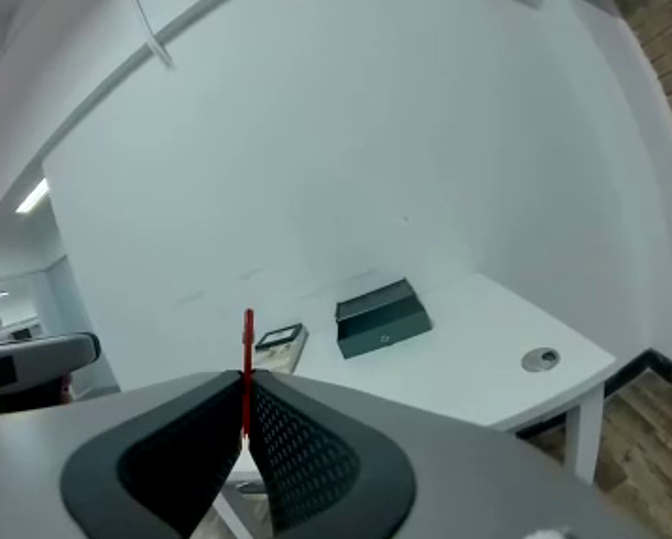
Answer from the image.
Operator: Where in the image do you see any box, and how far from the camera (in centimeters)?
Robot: (x=381, y=316), 79.4 centimetres
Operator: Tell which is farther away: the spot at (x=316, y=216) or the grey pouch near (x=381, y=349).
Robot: I can't spot any grey pouch.
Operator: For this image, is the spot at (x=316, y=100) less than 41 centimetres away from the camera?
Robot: No
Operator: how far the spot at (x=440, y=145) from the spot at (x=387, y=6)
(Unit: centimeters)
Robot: 54.1 centimetres
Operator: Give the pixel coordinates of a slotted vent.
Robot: No slotted vent in view, so I can't say.
